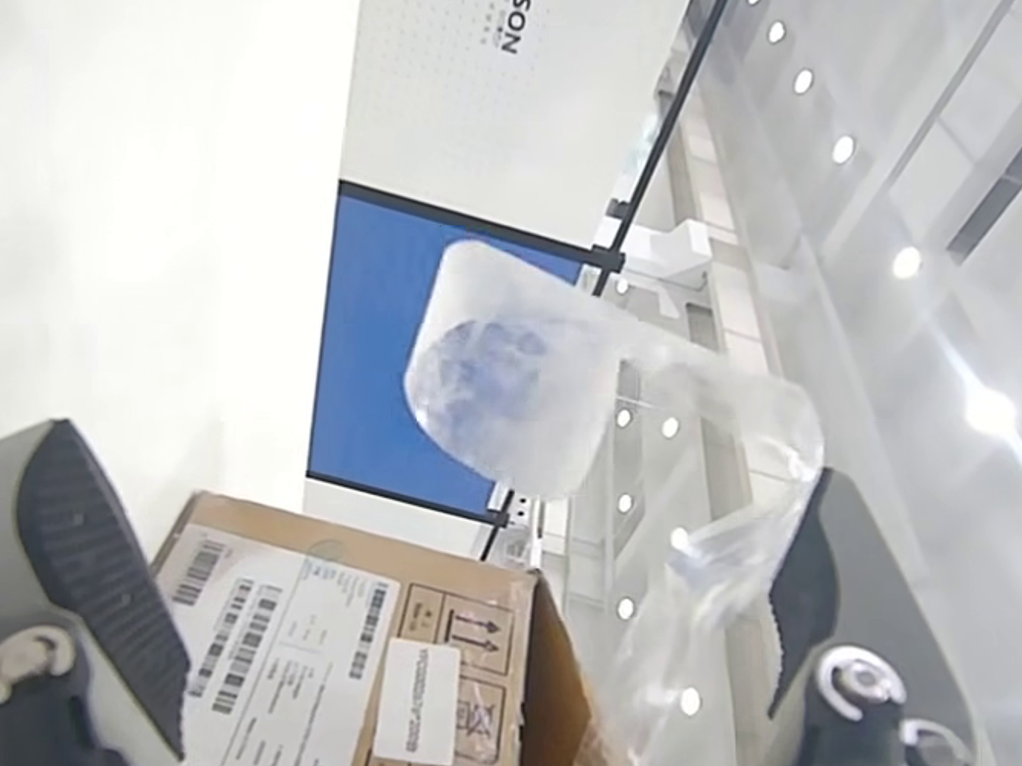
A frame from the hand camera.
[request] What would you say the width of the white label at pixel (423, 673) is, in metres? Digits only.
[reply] 0.029
